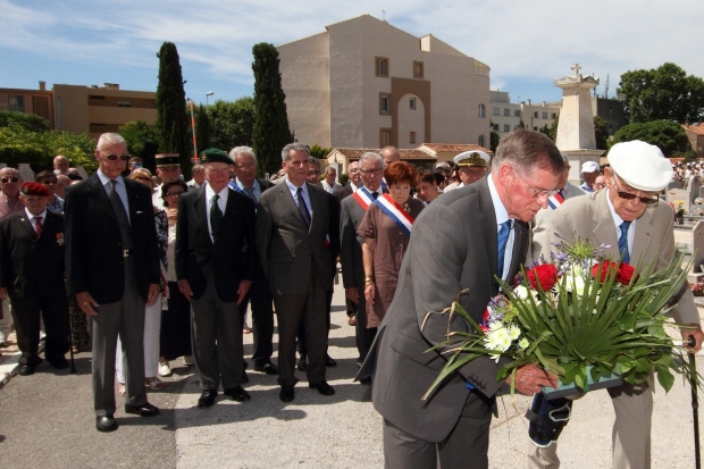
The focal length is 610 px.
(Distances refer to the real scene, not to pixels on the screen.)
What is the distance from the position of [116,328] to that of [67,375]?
1.87 meters

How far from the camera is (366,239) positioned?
5.57m

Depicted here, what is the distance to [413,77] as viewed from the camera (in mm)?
57781

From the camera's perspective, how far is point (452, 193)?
2477 mm

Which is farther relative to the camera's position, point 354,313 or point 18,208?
point 18,208

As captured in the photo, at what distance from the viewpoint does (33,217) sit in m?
6.65

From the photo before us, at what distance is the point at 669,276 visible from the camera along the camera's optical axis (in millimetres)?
2825

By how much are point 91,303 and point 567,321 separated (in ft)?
12.4

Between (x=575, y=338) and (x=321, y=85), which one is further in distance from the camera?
(x=321, y=85)

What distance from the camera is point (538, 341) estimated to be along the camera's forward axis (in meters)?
2.27

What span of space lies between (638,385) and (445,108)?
59.3 m

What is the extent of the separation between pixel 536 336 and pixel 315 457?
2.47 metres

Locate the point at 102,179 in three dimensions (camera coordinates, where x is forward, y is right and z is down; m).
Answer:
(4.98, -1.98, -0.43)

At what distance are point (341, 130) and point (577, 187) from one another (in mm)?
47753

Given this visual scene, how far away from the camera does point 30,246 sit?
6.55m

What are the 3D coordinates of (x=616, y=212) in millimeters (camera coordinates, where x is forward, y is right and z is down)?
(3220, 1406, -115)

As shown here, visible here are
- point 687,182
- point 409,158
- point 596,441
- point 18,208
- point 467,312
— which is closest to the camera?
point 467,312

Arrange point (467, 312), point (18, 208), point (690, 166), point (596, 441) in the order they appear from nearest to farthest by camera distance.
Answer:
point (467, 312)
point (596, 441)
point (18, 208)
point (690, 166)

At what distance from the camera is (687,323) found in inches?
126

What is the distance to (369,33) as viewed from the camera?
178 feet

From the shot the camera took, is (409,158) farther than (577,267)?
Yes

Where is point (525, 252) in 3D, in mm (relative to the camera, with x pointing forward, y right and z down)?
(2701, 770, 81)

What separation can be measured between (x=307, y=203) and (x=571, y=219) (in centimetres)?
296
